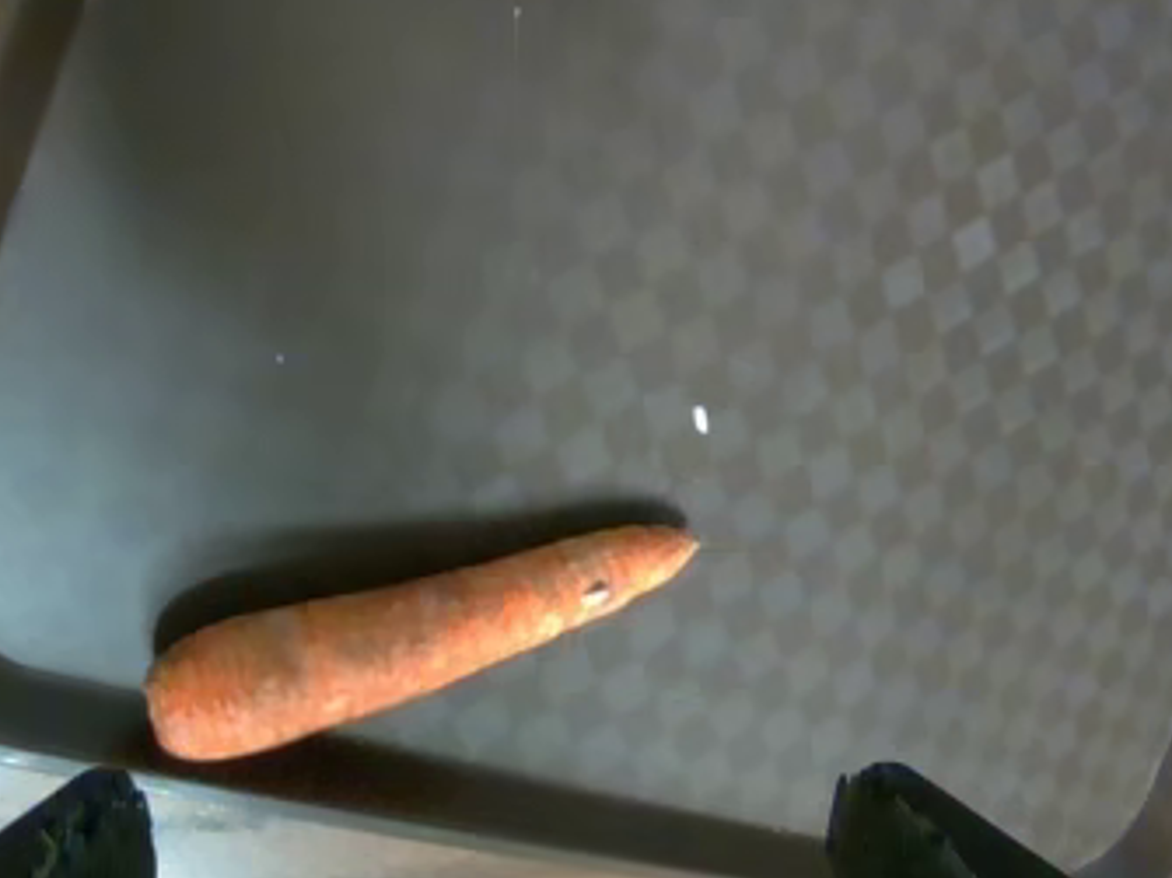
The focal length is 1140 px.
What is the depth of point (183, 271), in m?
0.234
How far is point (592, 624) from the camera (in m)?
0.286
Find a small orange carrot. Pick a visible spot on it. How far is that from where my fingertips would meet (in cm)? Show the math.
Where the fingertips would meet: at (473, 826), depth: about 9.5 cm
Small orange carrot: at (292, 669), depth: about 23.2 cm
Forward = object depth - fingertip depth = 23.2 - 9.5 = 13.7 cm
Right of the fingertips: about -3.8 cm
Down from the fingertips: about 1.6 cm
Total distance = sqrt(forward^2 + right^2 + down^2) = sqrt(13.7^2 + (-3.8)^2 + 1.6^2) = 14.3 cm
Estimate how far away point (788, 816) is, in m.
0.322
